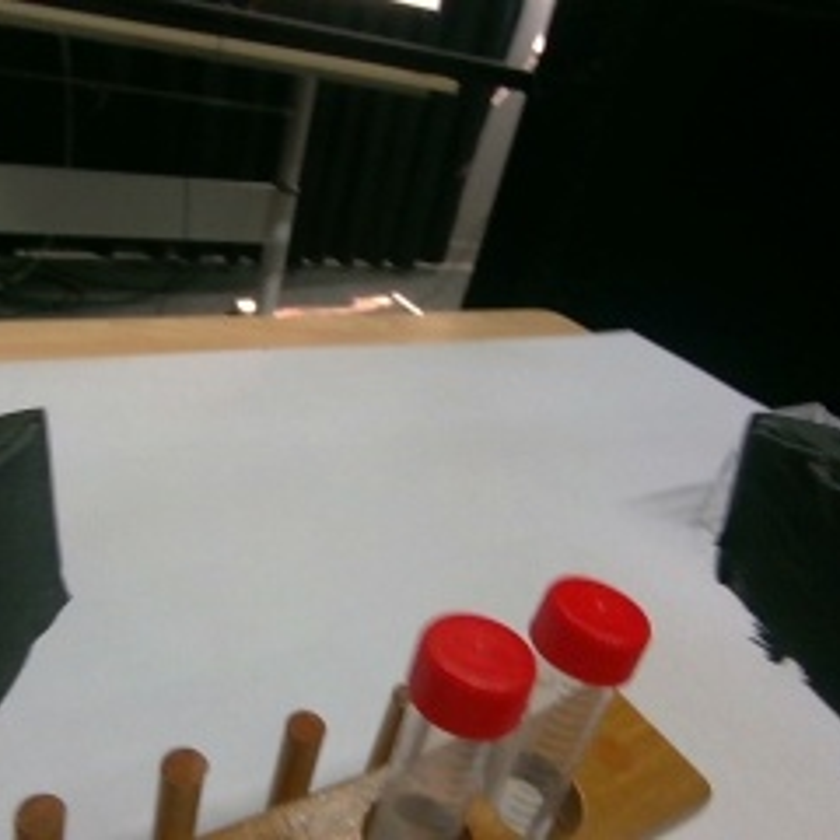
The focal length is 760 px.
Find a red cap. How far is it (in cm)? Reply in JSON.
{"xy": [470, 684], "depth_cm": 12.5}
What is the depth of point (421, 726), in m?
0.132
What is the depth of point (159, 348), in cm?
54.1
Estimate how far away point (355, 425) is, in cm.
46.5
